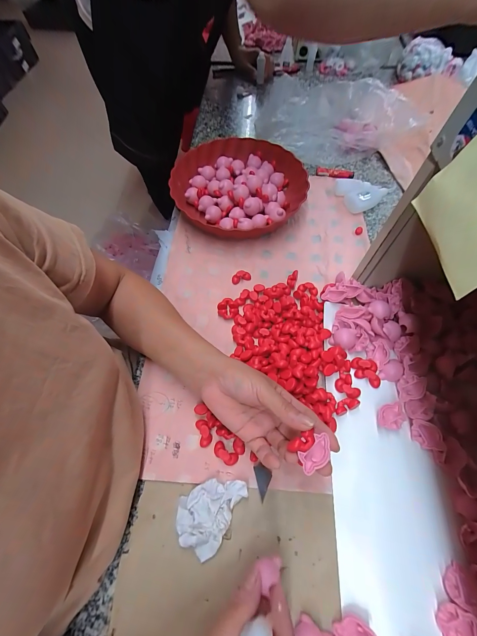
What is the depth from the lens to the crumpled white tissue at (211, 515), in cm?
28.9
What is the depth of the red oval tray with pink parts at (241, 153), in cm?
50.5
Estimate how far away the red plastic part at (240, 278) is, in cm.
42.8
